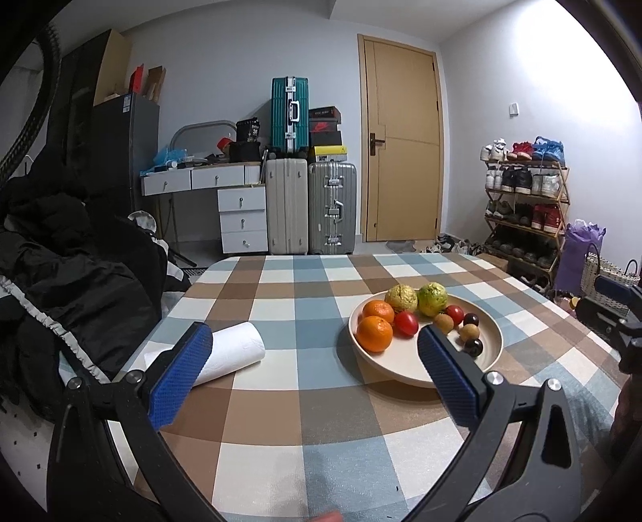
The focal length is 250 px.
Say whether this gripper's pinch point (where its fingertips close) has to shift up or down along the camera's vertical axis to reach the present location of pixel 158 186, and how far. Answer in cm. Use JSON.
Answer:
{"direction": "up", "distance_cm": 57.6}

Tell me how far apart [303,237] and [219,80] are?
1921 mm

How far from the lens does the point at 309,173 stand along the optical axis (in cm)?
205.1

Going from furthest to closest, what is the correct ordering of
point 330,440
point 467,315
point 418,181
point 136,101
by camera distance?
1. point 418,181
2. point 136,101
3. point 467,315
4. point 330,440

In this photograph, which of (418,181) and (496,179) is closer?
(496,179)

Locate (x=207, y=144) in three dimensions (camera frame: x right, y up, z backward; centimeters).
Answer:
(-104.6, 105.4, -209.4)

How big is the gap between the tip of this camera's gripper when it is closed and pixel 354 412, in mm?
157

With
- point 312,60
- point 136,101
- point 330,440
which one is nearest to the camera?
point 330,440

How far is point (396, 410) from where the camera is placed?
0.682 feet

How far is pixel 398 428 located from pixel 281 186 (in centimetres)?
198.9

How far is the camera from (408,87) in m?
2.340

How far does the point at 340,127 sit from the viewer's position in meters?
2.420

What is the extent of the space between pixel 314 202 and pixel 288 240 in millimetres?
399

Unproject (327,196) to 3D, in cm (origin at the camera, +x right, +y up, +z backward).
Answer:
(10.9, 47.7, -207.4)

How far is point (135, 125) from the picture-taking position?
1482 millimetres

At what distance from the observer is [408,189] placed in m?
2.720

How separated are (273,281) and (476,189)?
8.511 ft

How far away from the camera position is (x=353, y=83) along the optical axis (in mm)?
2267

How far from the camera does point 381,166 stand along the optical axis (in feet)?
8.570

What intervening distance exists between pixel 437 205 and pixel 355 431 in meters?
3.119

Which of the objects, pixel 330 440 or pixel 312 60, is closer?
pixel 330 440

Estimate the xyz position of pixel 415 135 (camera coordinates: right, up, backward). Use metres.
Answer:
(1.210, 1.398, -2.530)

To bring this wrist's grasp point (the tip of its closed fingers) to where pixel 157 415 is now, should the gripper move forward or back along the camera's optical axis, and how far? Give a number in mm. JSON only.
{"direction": "back", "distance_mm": 76}

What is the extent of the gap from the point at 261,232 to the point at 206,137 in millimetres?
1135

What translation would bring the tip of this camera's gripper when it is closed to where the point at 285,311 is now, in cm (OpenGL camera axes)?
(-4.9, -6.7, -28.2)

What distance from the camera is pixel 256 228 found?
2066mm

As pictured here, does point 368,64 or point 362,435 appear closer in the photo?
point 362,435
